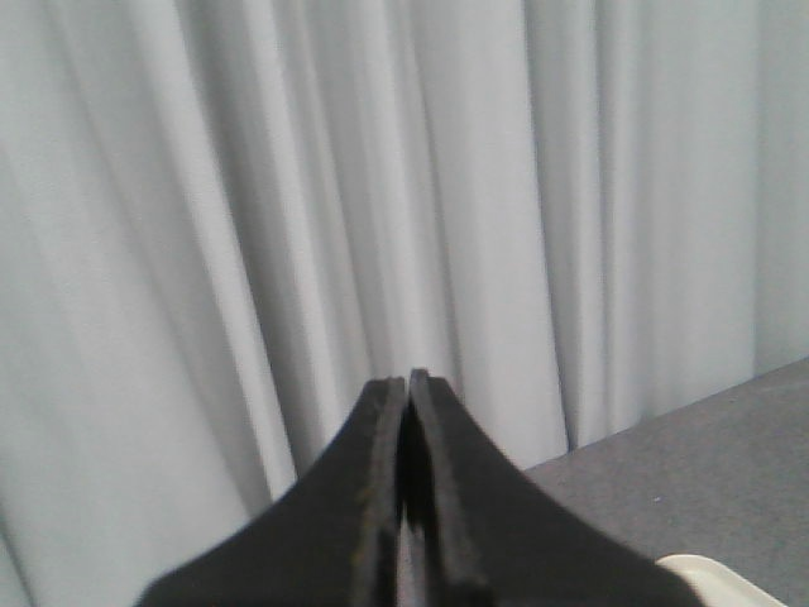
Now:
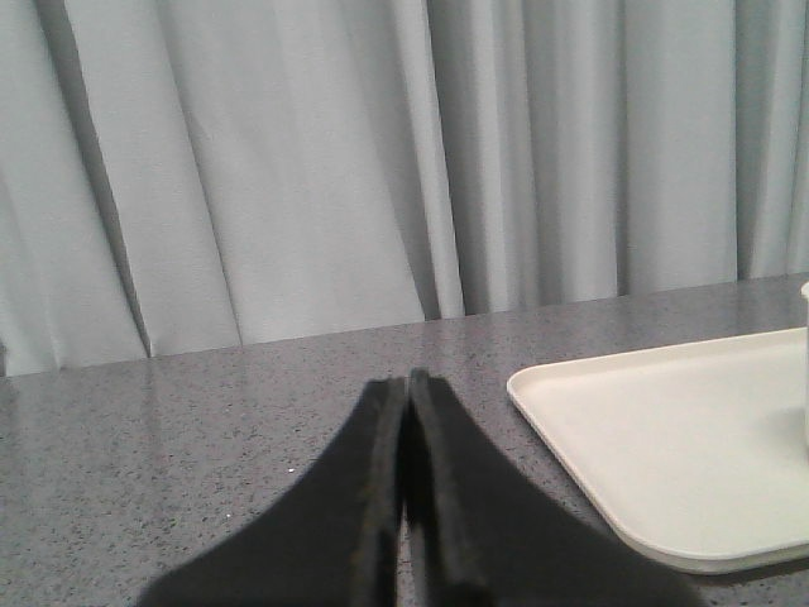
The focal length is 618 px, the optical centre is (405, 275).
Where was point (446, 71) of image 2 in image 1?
[268, 297]
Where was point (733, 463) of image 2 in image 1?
out of view
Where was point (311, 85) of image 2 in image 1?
[112, 352]
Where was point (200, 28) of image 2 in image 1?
out of view
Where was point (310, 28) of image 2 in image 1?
[103, 294]
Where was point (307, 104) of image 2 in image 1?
[109, 372]
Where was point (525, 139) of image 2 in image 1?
[358, 346]
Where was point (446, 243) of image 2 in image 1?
[289, 476]
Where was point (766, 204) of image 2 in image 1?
[586, 374]
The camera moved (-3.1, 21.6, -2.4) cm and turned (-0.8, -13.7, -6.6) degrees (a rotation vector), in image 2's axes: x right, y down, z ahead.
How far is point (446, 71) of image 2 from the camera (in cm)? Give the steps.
In image 1: (268, 297)
Lens distortion: small
With the camera's turn undone = (268, 297) rotated by (0.8, 13.7, 6.6) degrees = (417, 281)
Disparity in y = 281 − 71 = 210 px
Pixels from centre = 281 − 275 = 6 px
Depth = (focal length × move down − pixels from centre × move ahead) ÷ disparity = (618 × 21.6 − 6 × (-2.4)) ÷ 210 = (13348.8 − (-14.4)) ÷ 210 = 13363.2 ÷ 210 = 63.6 cm
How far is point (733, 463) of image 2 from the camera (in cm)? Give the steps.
In image 1: out of view, so can't triangulate
Depth ≈ 32.6 cm
